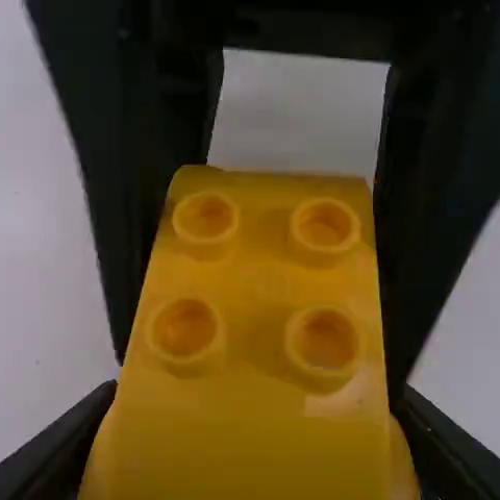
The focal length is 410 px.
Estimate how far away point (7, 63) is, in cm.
17.6
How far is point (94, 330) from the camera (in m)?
0.12
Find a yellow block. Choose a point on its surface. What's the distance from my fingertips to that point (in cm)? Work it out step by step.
Where the fingertips would meet: at (250, 401), depth ≈ 9.5 cm
Yellow block: at (252, 396), depth ≈ 5.0 cm
Forward = object depth - fingertip depth = 5.0 - 9.5 = -4.5 cm
Right of the fingertips ≈ 0.0 cm
Down from the fingertips ≈ -1.7 cm
Distance = √(forward² + right² + down²) = √((-4.5)² + 0.0² + (-1.7)²) = 4.8 cm
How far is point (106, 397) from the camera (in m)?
0.08
